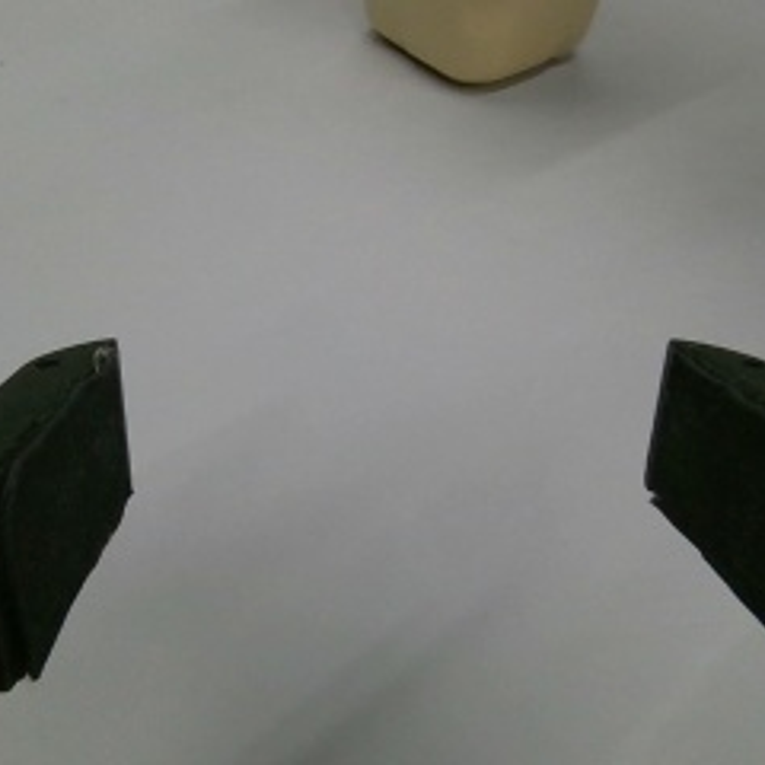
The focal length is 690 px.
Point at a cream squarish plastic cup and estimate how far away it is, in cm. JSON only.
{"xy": [479, 39], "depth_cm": 27.5}
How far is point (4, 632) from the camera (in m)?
0.071
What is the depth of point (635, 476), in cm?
18.2
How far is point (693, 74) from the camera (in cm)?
32.1
